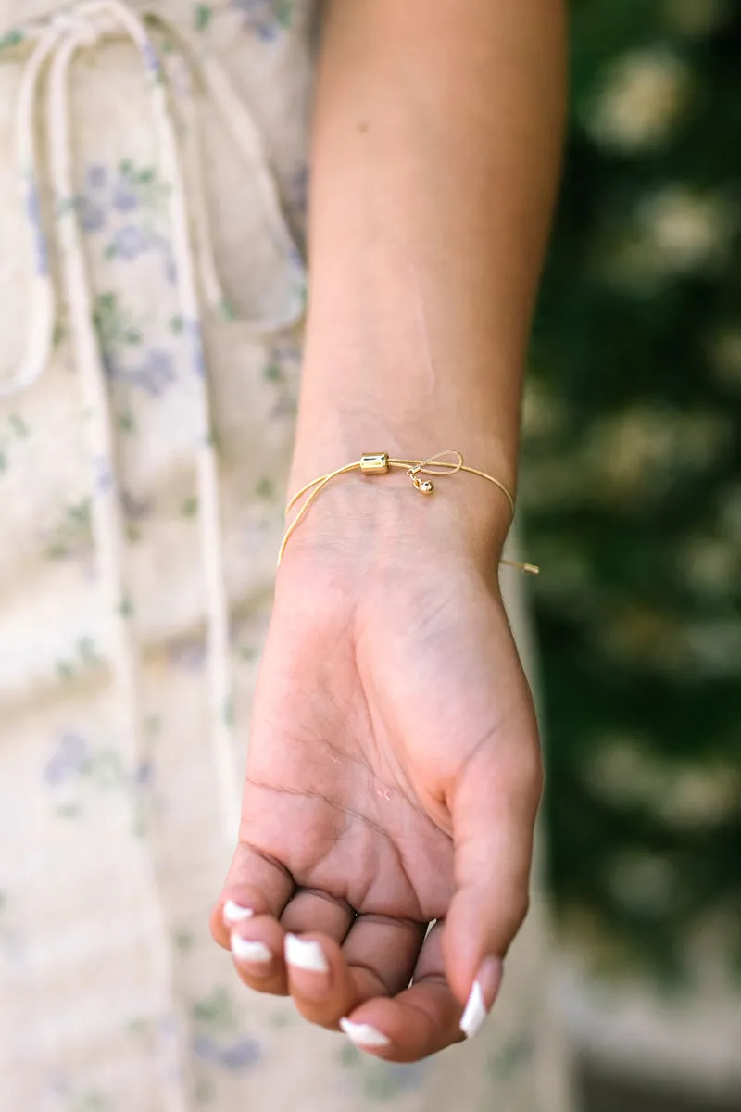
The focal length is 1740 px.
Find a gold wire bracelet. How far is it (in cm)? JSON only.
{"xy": [411, 471], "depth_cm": 44.5}
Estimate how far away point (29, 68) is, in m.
0.482
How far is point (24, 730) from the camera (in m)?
0.507
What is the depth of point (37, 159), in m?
0.486
